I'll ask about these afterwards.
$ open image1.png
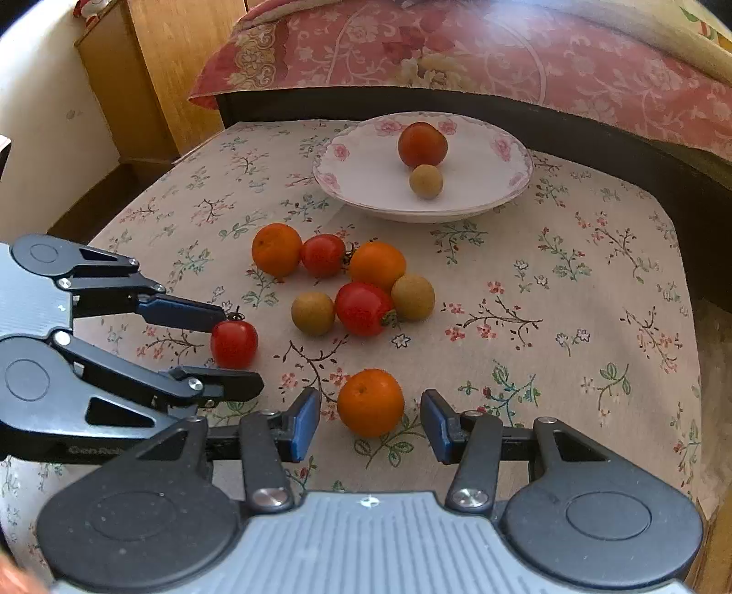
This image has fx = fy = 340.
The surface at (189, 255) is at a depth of 26.6 centimetres.
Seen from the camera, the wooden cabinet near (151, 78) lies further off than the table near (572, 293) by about 33.8 centimetres.
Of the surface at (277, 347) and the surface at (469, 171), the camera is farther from the surface at (469, 171).
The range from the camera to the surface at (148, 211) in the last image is 32.4 centimetres.
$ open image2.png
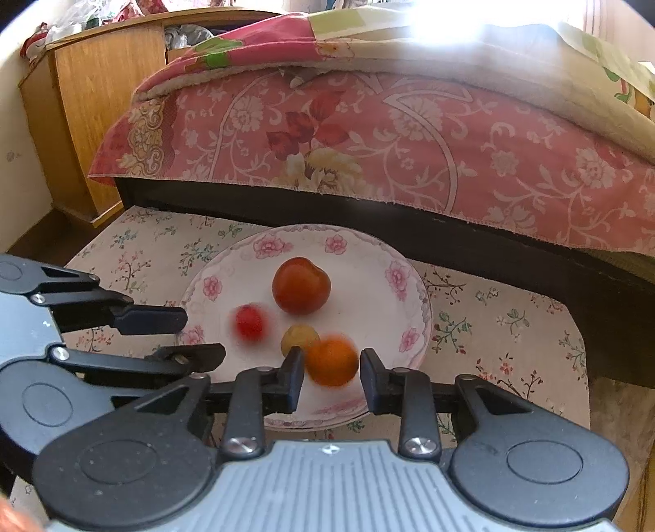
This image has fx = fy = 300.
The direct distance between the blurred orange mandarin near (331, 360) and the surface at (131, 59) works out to 91.2 centimetres.
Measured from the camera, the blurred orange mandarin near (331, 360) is 13.6 centimetres away.
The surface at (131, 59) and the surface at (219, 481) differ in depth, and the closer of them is the surface at (219, 481).
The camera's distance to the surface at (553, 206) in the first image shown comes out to 24.8 centimetres.
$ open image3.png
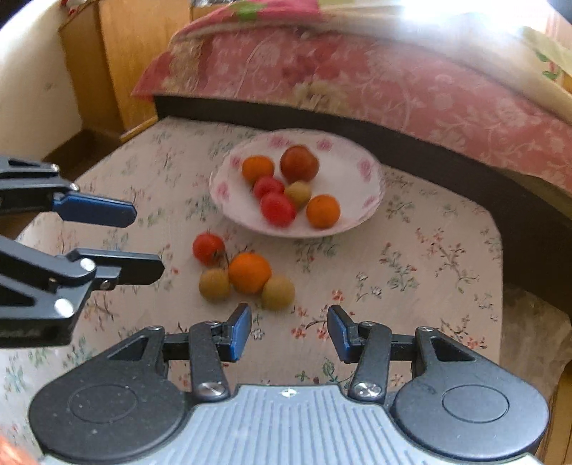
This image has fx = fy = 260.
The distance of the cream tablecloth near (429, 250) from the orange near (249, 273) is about 17.4 centimetres.
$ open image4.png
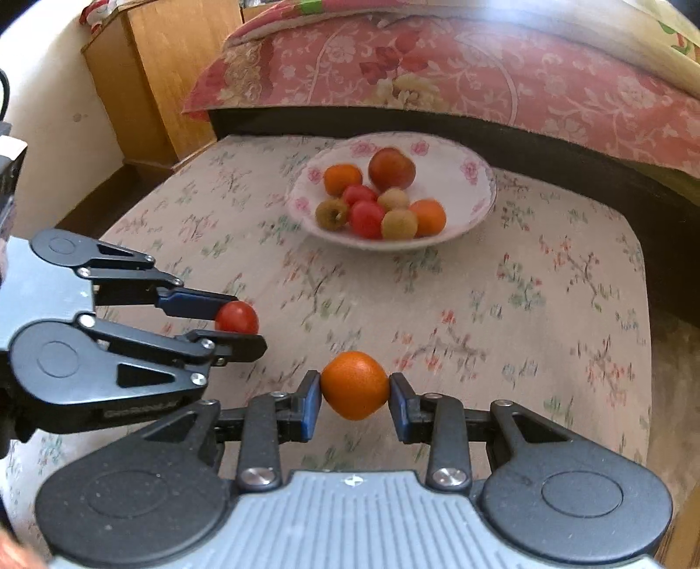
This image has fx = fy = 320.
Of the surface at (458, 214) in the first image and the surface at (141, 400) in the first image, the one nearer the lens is the surface at (141, 400) in the first image.
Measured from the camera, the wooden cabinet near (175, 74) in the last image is 60.1 centimetres away.
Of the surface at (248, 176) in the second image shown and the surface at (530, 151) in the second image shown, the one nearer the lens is the surface at (530, 151) in the second image shown.
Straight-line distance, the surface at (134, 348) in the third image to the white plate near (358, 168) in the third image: 28.5 centimetres.
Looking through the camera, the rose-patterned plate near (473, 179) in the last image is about 27.0 centimetres away.
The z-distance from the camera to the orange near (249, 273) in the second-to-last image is 20.2 centimetres.
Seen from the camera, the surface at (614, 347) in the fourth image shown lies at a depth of 17.1 centimetres.
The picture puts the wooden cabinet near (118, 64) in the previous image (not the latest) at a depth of 54.3 centimetres.
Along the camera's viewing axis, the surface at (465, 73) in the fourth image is 25.5 centimetres out.
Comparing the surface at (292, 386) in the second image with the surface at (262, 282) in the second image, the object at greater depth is the surface at (262, 282) in the second image.
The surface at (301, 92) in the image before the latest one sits 31.2 centimetres from the camera.
